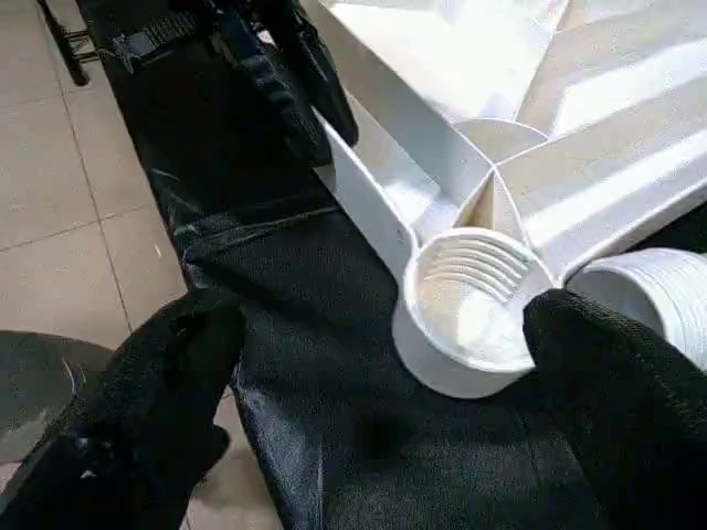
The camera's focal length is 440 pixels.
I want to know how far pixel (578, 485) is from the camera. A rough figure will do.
I'd estimate 0.20 metres.
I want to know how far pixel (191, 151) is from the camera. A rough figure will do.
I'd estimate 0.30 metres.
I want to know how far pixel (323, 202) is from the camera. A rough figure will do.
I'd estimate 0.28 metres.
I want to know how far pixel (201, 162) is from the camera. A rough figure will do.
I'd estimate 0.29 metres.
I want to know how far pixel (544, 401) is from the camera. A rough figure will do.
I'd estimate 0.22 metres.
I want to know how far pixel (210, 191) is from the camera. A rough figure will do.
I'd estimate 0.28 metres.
